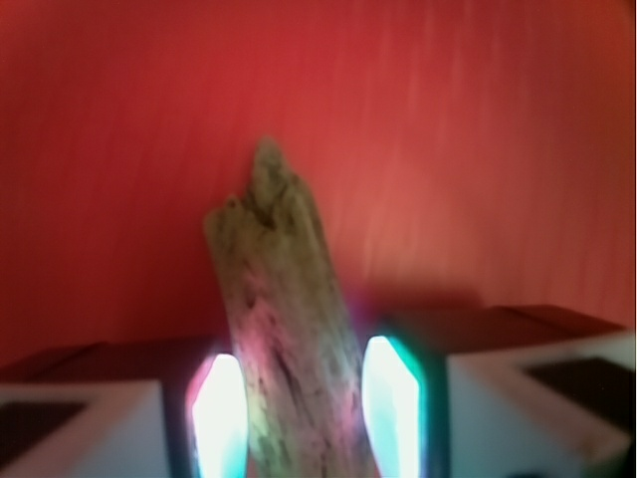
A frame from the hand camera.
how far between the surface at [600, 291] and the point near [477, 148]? 2.0 inches
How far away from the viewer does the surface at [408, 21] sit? 3.1 inches
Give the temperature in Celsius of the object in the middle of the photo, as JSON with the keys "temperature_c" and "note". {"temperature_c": null, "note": "The temperature can't be told from the photo."}
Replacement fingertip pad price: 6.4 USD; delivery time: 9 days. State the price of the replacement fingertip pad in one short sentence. The replacement fingertip pad costs 6.4 USD.
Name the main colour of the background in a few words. Mostly red.
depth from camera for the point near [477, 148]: 3.1 inches
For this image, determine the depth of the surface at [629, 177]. 3.2 inches
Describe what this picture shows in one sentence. A rough, weathered greyish-brown piece that looks like wood sits between two brightly glowing gripper fingertips in front of a blurry red surface.
